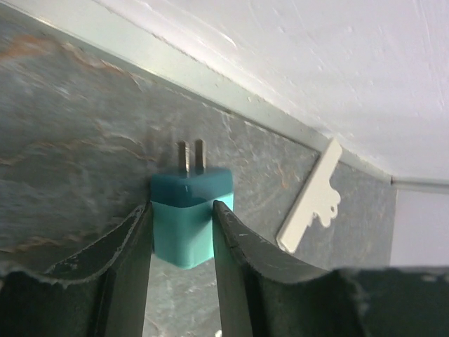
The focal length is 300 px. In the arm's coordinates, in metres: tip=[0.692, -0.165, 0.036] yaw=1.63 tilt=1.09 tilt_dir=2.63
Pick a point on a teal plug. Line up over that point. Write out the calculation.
Teal plug: pixel (187, 187)
Spot straight below the gripper: (181, 207)
Error right in the image ≈ -0.006 m
Error up in the image ≈ 0.010 m
Image right, in the arm's axes = (cos(yaw), sin(yaw)) = (cos(1.63), sin(1.63)) = (-0.059, 0.998)
Image up, in the arm's axes = (-sin(yaw), cos(yaw)) = (-0.998, -0.059)
Move = error right × image right + error up × image up = -0.006 × (-0.059, 0.998) + 0.010 × (-0.998, -0.059) = (-0.010, -0.007) m
New position = tip + move = (0.692, -0.165) + (-0.010, -0.007) = (0.682, -0.172) m
Length of the move = √((-0.010)² + (-0.007)²) = 0.012 m
Lined up to begin with (within 0.02 m)? 0.012 < 0.02, so yes
